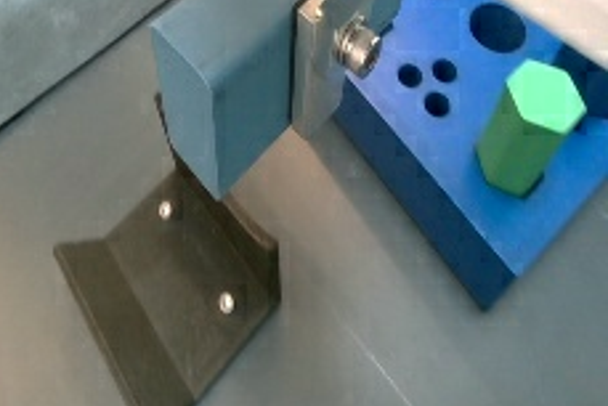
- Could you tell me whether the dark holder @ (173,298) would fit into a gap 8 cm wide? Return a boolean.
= False
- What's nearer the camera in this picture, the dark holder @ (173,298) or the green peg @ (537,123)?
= green peg
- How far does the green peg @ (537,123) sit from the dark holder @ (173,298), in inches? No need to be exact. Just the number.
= 10
